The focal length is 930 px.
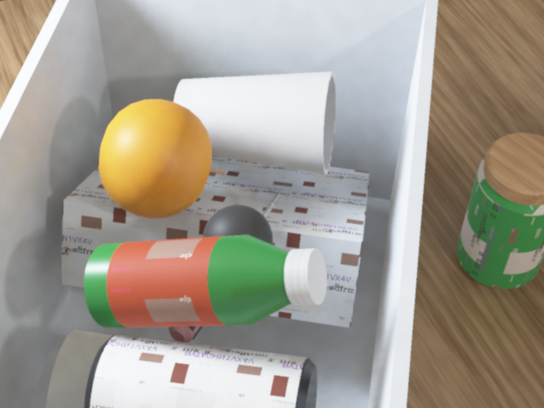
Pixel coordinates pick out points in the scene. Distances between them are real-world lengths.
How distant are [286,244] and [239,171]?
0.124m

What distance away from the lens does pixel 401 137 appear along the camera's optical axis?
0.749 m

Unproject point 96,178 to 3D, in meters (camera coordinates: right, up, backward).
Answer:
(-0.129, 0.019, -0.681)

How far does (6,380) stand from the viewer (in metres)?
0.624

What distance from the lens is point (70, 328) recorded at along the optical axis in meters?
0.724

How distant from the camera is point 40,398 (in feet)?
2.248

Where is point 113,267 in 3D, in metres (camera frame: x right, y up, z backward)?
(-0.088, -0.035, -0.520)

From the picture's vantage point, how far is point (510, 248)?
71.3 centimetres

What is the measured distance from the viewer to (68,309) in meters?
0.736

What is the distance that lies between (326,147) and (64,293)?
23.4 cm

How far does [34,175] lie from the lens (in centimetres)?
62.3

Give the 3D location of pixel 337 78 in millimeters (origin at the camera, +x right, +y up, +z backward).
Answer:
(51, 97, -718)

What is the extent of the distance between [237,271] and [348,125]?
0.293 m

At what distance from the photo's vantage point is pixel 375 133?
29.80 inches

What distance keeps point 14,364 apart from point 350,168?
0.321 m

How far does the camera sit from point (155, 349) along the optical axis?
1.720 feet
